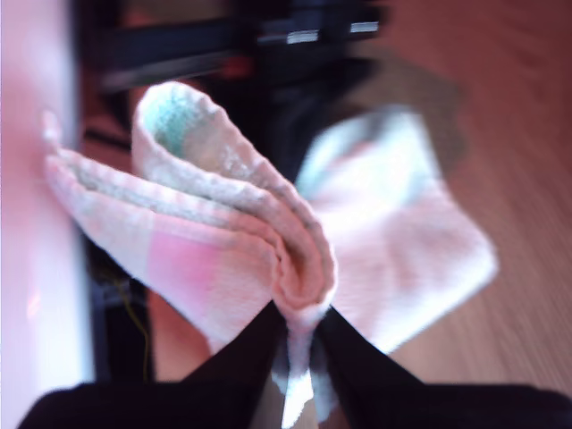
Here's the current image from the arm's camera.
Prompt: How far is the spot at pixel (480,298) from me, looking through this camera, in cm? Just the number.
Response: 22.6

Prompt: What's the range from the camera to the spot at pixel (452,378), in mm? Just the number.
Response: 210

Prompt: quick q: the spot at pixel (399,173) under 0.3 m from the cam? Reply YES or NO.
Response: YES

